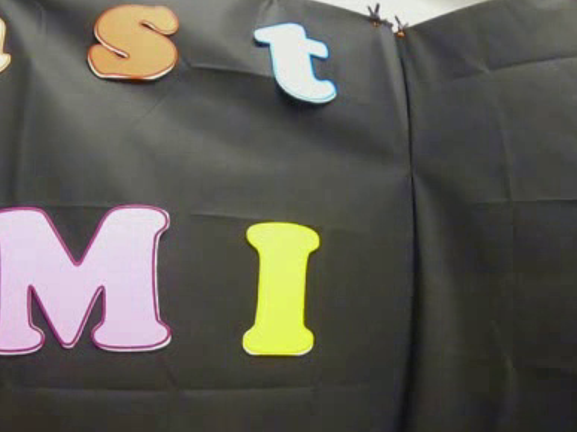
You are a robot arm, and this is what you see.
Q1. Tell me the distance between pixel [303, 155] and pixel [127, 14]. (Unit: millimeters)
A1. 599

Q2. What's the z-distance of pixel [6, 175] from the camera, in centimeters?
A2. 86.7

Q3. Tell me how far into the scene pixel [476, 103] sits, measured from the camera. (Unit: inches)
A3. 46.7

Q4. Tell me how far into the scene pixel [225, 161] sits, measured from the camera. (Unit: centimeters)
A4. 107.7

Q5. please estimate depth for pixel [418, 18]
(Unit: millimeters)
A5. 1467

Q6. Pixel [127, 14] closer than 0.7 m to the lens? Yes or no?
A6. No.

